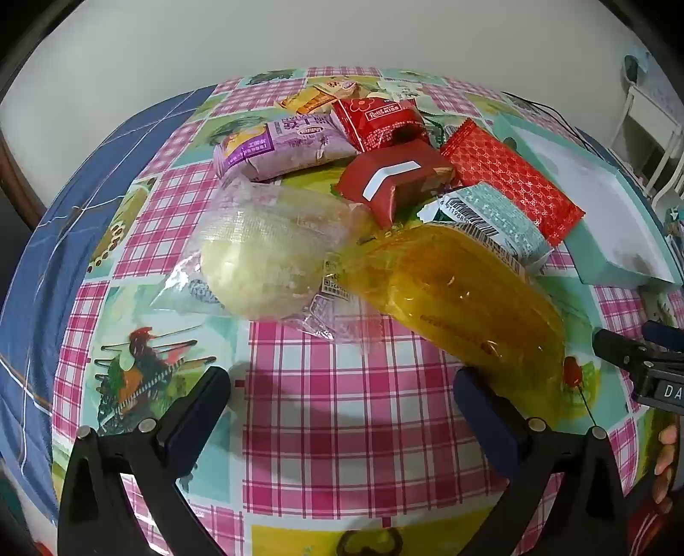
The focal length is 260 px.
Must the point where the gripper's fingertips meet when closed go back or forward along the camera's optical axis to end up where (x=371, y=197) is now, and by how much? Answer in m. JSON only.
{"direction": "forward", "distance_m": 0.020}

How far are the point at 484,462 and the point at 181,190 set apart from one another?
278mm

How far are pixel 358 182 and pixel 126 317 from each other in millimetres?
173

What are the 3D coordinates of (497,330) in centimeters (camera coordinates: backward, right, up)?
(-7.5, 5.1, -1.2)

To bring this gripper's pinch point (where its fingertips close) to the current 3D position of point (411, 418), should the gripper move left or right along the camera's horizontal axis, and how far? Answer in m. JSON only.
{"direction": "right", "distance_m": 0.031}

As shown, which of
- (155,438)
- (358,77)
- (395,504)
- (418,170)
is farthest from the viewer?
(358,77)

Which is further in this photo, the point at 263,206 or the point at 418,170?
the point at 418,170

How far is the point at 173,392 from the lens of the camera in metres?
0.106

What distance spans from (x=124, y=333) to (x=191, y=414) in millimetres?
99

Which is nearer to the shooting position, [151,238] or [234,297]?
[234,297]

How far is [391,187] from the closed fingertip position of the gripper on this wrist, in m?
0.100

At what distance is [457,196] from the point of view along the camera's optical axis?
0.449 ft

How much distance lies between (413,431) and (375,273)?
0.228ft

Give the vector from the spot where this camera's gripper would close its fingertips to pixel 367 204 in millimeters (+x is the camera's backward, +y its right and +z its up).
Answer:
(-23, 17, 89)

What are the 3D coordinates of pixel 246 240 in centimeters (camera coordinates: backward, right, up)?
(-9.2, -3.5, 2.0)

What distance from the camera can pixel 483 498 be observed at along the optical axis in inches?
3.08

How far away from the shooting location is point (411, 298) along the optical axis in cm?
8.1

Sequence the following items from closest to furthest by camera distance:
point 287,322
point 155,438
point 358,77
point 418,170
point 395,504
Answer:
point 155,438 < point 395,504 < point 287,322 < point 418,170 < point 358,77

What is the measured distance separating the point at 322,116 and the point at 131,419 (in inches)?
9.54

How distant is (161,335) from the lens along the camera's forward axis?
121mm

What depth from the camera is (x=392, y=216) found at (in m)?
0.144

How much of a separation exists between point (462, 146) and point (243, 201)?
6.80 inches

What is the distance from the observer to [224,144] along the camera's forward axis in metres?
0.164

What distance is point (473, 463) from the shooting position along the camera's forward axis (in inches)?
3.48

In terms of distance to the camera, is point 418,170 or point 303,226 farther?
point 418,170

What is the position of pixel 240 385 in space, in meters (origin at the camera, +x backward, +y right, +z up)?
(-0.110, -0.046, -0.042)

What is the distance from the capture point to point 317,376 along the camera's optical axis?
0.369ft
